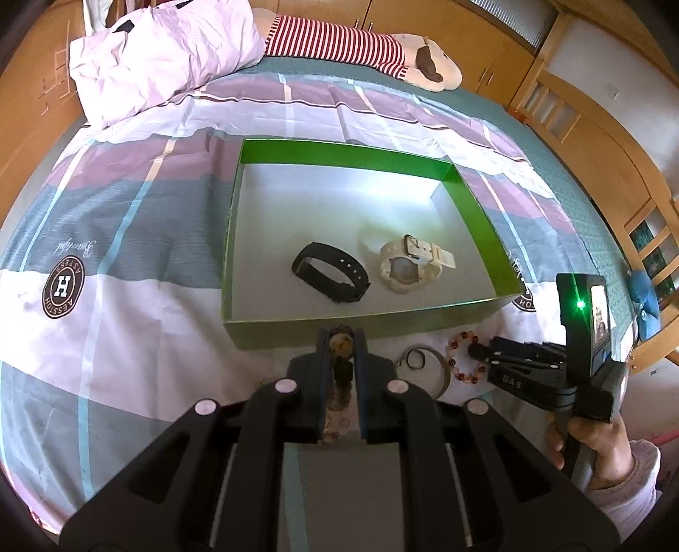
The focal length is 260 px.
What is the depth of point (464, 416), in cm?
6.2
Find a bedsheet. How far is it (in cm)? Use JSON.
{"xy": [135, 198], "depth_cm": 25.5}
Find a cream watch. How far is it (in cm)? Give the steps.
Position in the image: (413, 269)
Opposite edges: (380, 275), (441, 248)
Size in pixels = √((441 − 380)² + (275 − 248)²) = 67 px
Actual size ≈ 6.8 cm
Depth = focal length × actual size / size in pixels = 260 × 6.8 / 67 = 26.4 cm
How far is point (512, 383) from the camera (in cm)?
16.0
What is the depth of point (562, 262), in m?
0.40
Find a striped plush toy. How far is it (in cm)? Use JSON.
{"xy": [411, 58], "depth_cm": 72.6}
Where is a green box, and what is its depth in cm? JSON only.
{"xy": [298, 192], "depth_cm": 31.7}
